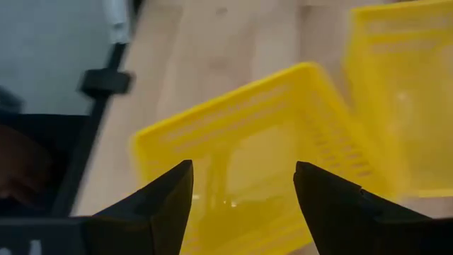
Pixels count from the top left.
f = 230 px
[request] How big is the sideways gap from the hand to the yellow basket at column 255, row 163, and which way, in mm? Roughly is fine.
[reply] right 17
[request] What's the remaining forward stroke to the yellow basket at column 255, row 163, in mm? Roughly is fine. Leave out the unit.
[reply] 88
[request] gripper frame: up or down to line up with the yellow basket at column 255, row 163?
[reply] down
